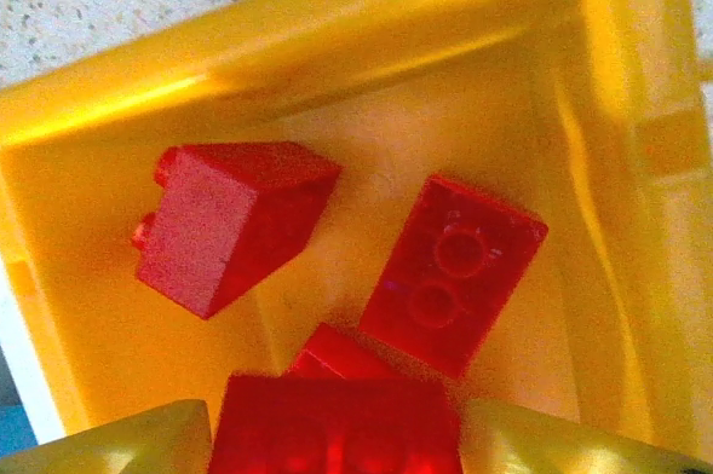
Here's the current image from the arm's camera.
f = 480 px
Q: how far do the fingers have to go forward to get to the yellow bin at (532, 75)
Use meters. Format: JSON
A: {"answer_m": 0.065}
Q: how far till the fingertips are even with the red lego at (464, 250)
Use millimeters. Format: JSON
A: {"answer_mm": 37}
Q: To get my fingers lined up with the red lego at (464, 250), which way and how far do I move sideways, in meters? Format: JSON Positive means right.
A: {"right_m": 0.032}
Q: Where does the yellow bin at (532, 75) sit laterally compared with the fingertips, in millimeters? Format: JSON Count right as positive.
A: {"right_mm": 53}
